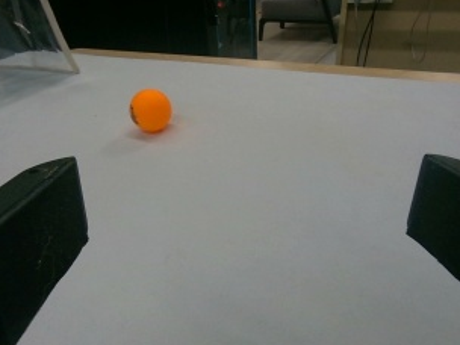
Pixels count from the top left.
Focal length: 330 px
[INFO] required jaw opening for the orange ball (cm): 3.7
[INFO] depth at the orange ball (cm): 30.4
